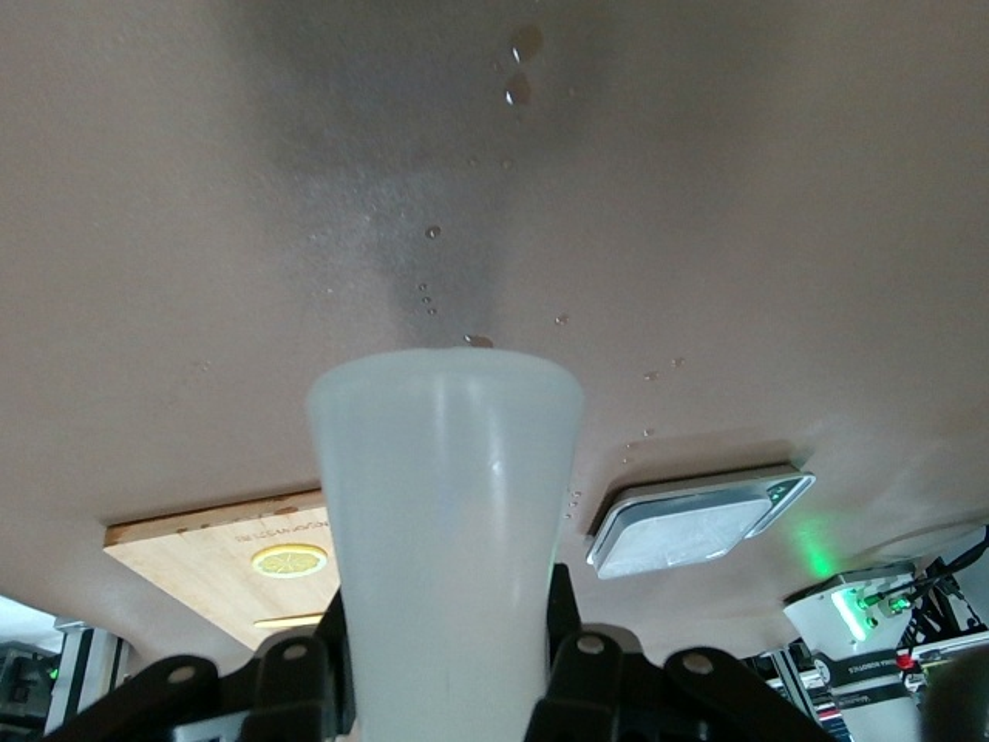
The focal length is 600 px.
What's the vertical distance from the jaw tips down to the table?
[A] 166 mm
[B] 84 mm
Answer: A
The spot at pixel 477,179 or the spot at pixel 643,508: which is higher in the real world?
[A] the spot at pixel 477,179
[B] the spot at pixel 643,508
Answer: B
